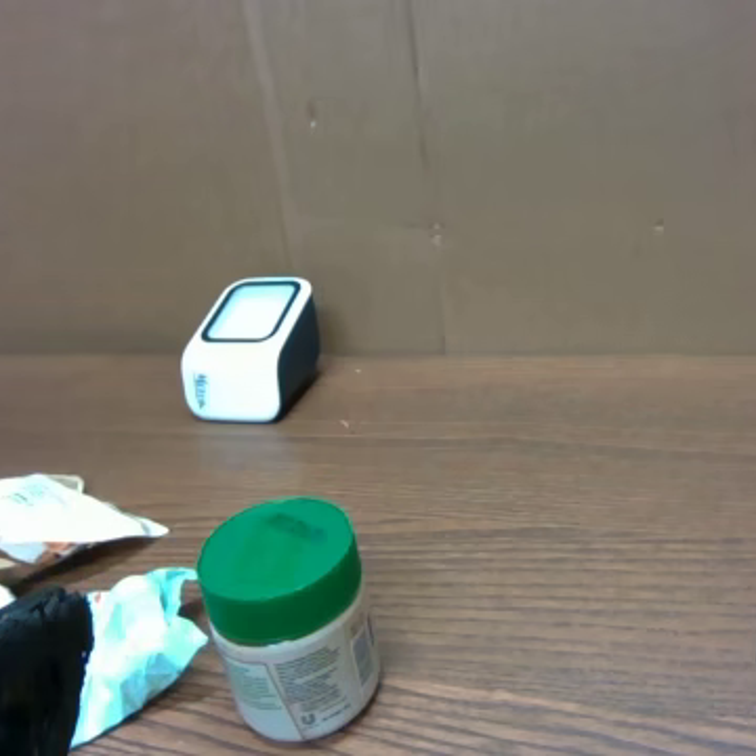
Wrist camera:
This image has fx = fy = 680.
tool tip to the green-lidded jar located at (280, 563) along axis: 145 mm
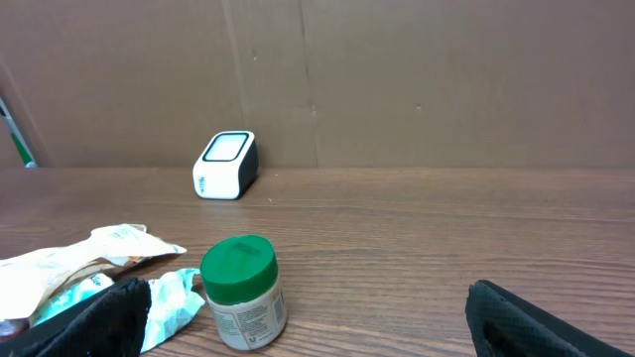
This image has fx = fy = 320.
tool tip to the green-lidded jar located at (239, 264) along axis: 148 mm
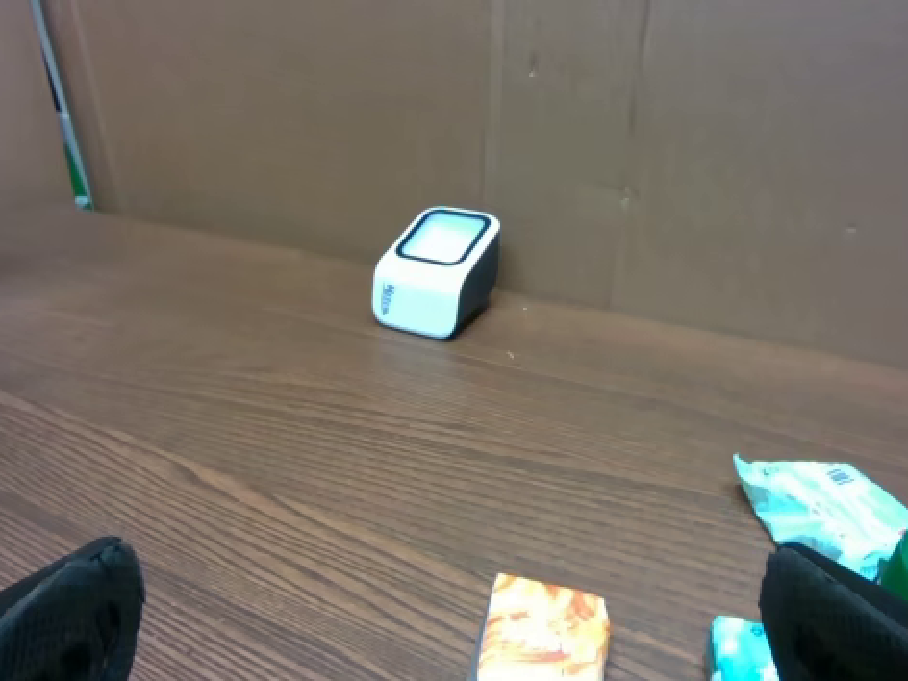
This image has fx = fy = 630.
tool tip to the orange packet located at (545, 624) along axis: 122 mm
